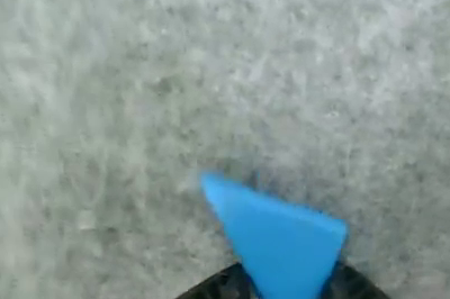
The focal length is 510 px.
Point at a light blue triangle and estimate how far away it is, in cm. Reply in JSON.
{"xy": [278, 236], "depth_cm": 10.9}
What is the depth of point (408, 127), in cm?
11.1
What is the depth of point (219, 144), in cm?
11.4
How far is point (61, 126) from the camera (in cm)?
11.4
